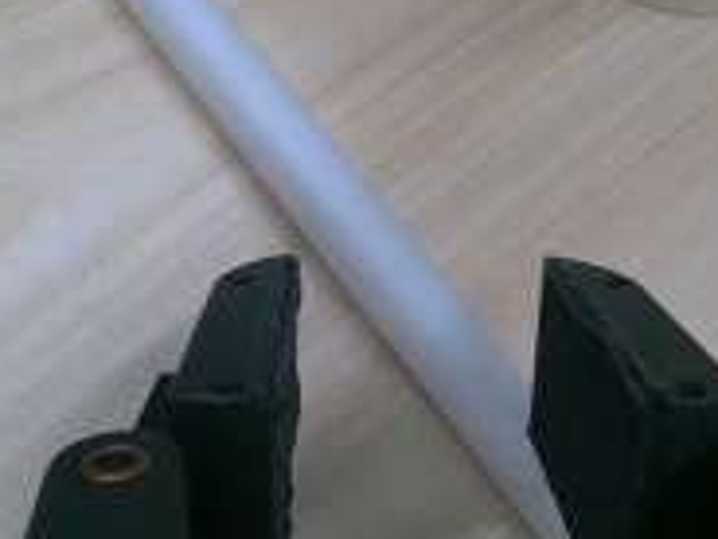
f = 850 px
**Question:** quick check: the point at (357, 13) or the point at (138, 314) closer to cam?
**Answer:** Closer: the point at (138, 314)

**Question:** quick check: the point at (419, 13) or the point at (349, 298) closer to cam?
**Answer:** Closer: the point at (349, 298)

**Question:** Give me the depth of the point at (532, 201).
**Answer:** It's roughly 13.6 cm from the lens.

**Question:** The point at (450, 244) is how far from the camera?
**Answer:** Approximately 13.1 cm.

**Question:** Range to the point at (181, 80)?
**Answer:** I'd say 13.9 cm.

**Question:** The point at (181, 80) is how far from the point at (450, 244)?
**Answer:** My estimate is 5.1 cm.

